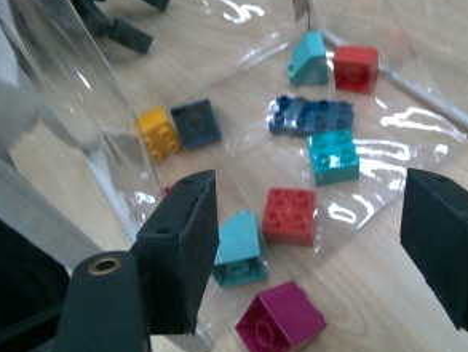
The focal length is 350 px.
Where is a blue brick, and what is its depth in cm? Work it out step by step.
Location: (334, 156)
Opposite edges: (329, 133), (339, 182)
Apparent size = sqrt((339 - 329)^2 + (182 - 133)^2) = 50 px
Physical size ≈ 3.5 cm
Depth = focal length * physical size / apparent size = 350 * 3.5 / 50 = 24.5 cm
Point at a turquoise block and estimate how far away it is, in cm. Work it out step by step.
Location: (240, 268)
Opposite edges: (232, 216), (241, 284)
Apparent size = sqrt((241 - 232)^2 + (284 - 216)^2) = 69 px
Physical size ≈ 4.3 cm
Depth = focal length * physical size / apparent size = 350 * 4.3 / 69 = 21.8 cm
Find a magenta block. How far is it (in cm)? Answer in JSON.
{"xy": [281, 322], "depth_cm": 17.3}
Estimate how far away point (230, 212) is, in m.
0.25
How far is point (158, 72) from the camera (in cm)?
34.9
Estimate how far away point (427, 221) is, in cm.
8.9
